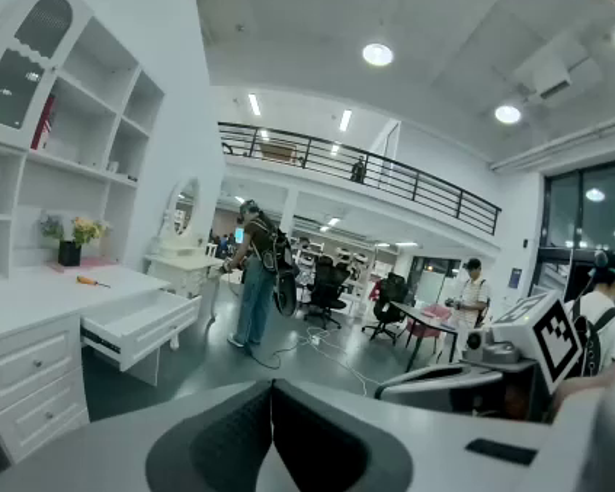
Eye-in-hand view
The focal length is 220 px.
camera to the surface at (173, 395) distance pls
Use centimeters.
107.6 centimeters
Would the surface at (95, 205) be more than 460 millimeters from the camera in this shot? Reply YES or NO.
YES
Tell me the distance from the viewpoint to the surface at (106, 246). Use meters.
1.074 meters
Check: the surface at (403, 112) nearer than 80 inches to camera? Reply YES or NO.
NO
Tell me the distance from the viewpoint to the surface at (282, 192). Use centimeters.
530.3 centimeters
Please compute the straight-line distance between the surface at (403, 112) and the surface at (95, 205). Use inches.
227.5 inches
